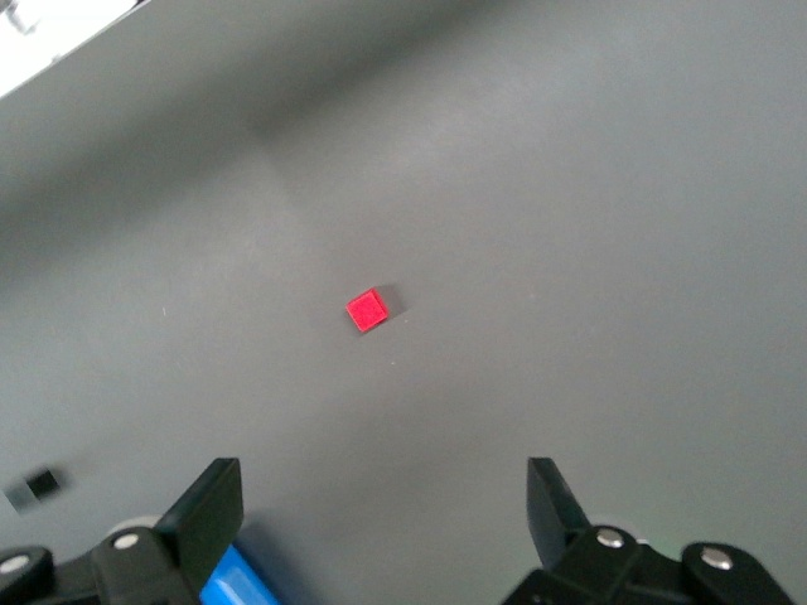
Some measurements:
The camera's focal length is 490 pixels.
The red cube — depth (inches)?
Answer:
Depth: 22.7 in.
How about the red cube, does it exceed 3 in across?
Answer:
No
